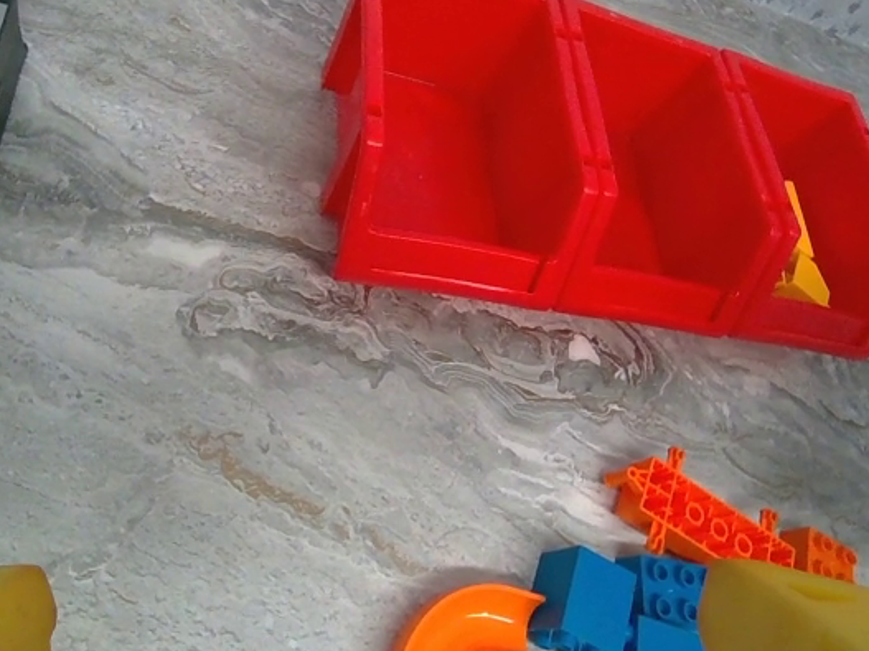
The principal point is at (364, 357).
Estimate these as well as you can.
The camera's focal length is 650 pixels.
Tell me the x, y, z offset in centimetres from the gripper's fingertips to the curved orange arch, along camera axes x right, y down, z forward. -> [4.6, 8.3, 18.6]
